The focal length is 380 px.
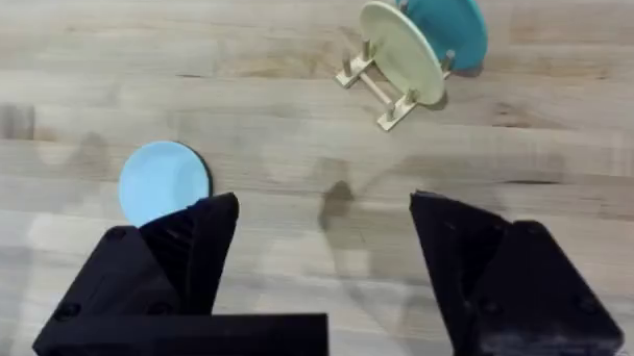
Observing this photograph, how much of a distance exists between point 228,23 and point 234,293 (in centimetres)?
32.3

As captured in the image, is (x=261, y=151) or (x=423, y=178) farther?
(x=261, y=151)

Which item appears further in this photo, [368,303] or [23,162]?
[23,162]

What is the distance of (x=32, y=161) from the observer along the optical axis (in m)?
0.494

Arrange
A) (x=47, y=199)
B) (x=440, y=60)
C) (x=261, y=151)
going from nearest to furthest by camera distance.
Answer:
(x=440, y=60) → (x=261, y=151) → (x=47, y=199)

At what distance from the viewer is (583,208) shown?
1.297ft

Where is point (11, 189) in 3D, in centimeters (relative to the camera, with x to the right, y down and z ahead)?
(-39.4, 1.5, 49.7)

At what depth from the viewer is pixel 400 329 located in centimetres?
42.1

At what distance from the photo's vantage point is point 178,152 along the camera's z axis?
457 millimetres

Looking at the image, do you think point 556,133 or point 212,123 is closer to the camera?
point 556,133

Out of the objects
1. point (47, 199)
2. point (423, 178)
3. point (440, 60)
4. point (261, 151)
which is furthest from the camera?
point (47, 199)

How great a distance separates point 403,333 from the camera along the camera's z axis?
16.54 inches

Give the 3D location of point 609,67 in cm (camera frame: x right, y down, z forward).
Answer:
(30.8, -11.7, 39.6)

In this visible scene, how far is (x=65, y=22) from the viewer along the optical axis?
1.615ft

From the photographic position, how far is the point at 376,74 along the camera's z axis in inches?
16.76

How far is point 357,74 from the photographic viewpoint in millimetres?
419

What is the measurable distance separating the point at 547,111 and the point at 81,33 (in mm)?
565

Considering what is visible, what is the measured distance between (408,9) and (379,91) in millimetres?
86

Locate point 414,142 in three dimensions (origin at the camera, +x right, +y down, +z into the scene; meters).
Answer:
(0.109, -0.040, 0.423)

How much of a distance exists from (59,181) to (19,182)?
0.193ft

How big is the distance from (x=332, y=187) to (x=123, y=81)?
29.4cm

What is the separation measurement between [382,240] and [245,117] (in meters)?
0.214

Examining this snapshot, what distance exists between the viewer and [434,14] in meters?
0.353
